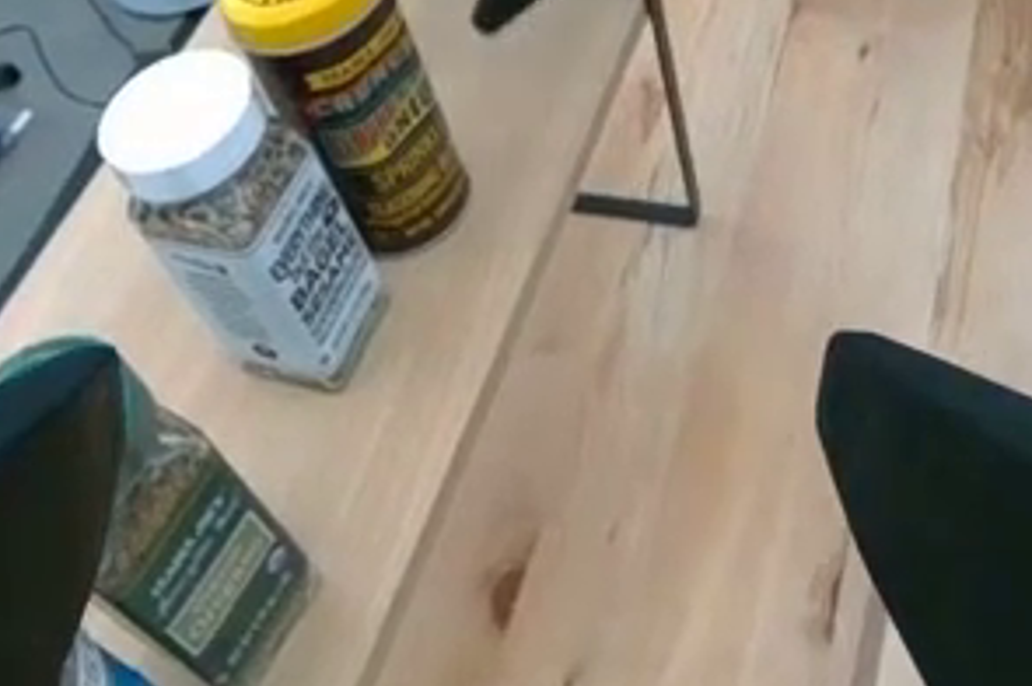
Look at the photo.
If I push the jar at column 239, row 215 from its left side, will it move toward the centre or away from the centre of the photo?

toward the centre

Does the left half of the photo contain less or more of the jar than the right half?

more

